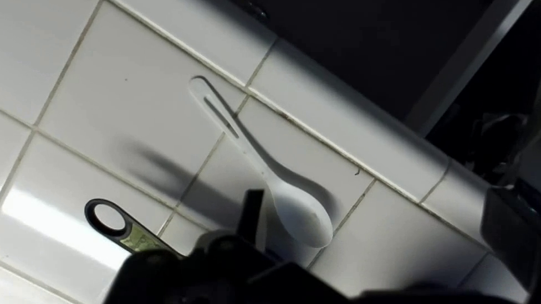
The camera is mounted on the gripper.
**Question:** how far away is the white spoon at (297, 207) from the camera in this shot
A. 30 cm
B. 21 cm
**Answer:** A.

**Question:** Point (125, 204) is how far from the white spoon at (297, 207)?
A. 19 cm
B. 13 cm
**Answer:** B.

**Question:** Please tell me the depth of point (162, 234) as seen from the camera.
A. 22 cm
B. 32 cm
**Answer:** B.

